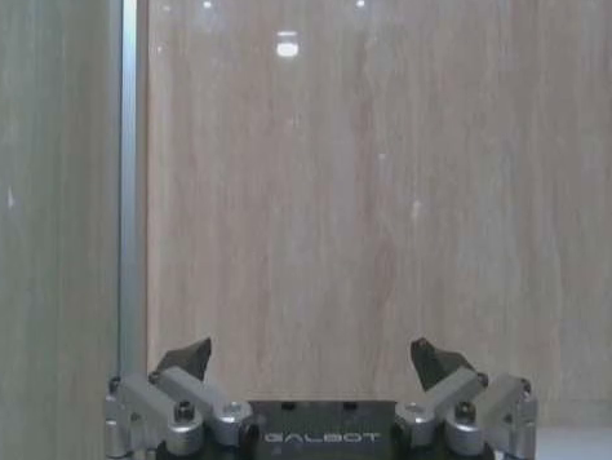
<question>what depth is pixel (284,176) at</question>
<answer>Close to 667 mm.</answer>
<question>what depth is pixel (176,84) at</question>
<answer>Close to 666 mm.</answer>
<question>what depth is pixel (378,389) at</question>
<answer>Close to 673 mm.</answer>
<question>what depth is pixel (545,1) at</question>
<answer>Close to 687 mm.</answer>
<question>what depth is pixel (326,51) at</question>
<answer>Close to 675 mm.</answer>
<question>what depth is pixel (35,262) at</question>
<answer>Close to 640 mm.</answer>
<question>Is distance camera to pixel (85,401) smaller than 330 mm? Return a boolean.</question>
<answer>False</answer>
